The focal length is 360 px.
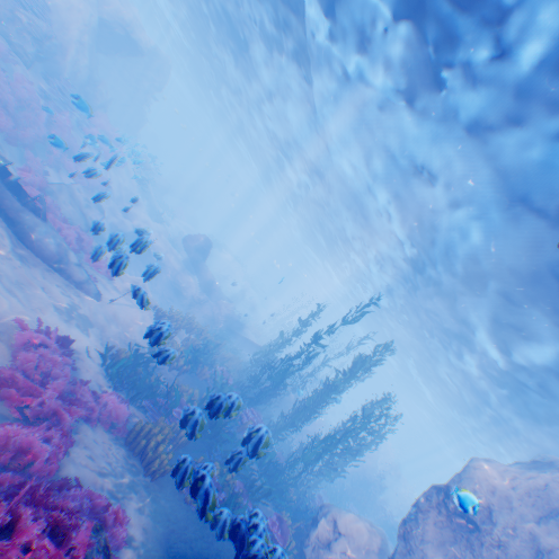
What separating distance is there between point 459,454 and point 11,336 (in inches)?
2346

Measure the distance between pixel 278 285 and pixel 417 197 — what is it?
183 feet

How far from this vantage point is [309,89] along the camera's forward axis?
19271 millimetres

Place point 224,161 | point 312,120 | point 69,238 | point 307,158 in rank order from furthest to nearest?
point 224,161
point 307,158
point 312,120
point 69,238

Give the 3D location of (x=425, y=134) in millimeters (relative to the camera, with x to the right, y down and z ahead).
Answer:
(5164, -5017, 12752)

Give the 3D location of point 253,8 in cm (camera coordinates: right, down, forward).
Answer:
(-121, -1348, 1947)

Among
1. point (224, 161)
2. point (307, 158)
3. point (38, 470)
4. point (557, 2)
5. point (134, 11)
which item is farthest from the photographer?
point (224, 161)

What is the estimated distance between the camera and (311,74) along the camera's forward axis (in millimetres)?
18017

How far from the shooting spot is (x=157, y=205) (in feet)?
110

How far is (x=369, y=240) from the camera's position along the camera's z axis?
2578 cm

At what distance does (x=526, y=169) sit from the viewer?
31.6 ft

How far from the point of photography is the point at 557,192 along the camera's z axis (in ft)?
29.9

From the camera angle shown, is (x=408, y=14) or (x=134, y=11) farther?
(x=134, y=11)

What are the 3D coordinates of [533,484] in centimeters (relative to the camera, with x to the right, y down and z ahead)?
(781, 628, 1002)

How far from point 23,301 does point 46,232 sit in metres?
3.14

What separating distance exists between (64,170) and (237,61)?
14.5 m

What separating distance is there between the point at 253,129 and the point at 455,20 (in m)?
29.7

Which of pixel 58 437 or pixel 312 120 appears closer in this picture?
pixel 58 437

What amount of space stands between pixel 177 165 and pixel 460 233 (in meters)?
62.0

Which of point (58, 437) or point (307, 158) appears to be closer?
point (58, 437)

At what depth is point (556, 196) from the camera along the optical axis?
9.24 metres

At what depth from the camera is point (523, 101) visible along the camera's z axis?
860 cm

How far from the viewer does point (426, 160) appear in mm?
13605
